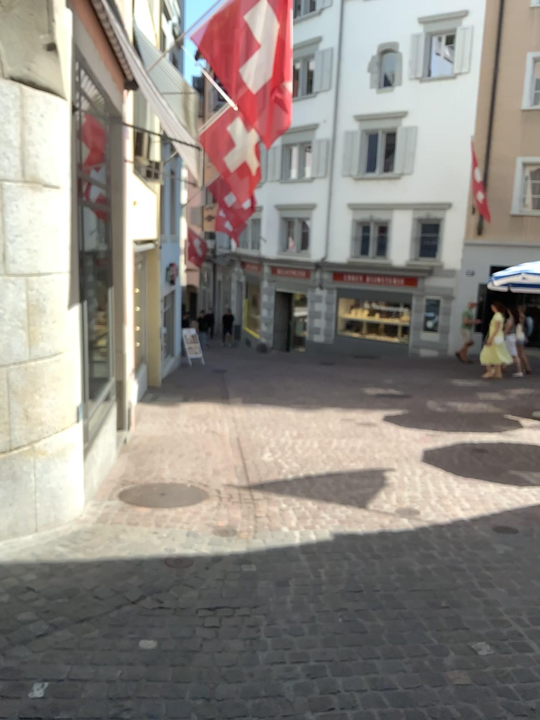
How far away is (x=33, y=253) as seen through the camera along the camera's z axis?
355 centimetres

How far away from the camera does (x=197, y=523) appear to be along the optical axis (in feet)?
13.6

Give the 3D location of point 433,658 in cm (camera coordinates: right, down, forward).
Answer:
(69, 128, 258)

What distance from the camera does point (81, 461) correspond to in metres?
4.25

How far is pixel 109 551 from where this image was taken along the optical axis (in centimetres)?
359

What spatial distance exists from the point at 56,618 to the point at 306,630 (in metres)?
1.16

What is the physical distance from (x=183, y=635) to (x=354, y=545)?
1.46m

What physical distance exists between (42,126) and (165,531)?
8.48 feet

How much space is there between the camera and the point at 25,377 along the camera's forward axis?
354cm

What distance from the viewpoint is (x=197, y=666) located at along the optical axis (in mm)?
2500

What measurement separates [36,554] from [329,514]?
201 centimetres

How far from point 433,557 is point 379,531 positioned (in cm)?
50

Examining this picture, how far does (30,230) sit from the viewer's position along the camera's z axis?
3.49m

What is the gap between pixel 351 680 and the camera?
2424 millimetres

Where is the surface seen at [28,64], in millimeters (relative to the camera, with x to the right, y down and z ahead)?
(-1315, -1586, 3279)

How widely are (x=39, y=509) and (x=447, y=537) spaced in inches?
103

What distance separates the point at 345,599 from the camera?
3111 mm

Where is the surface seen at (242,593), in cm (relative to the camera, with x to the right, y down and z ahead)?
(-15, 123, 316)
